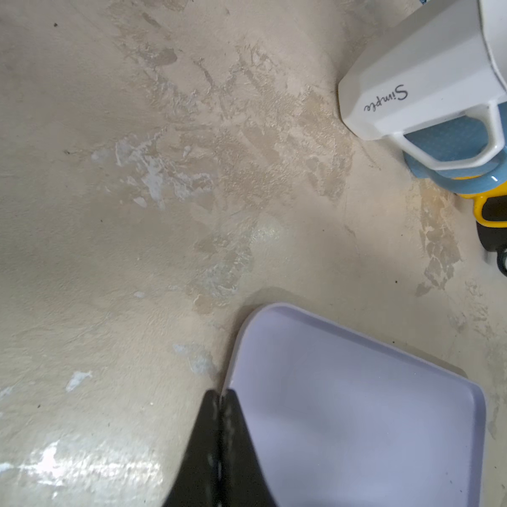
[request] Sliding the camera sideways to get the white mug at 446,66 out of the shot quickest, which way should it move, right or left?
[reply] left
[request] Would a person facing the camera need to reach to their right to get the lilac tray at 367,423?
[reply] no
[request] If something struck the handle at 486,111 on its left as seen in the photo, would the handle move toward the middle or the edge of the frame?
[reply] the edge
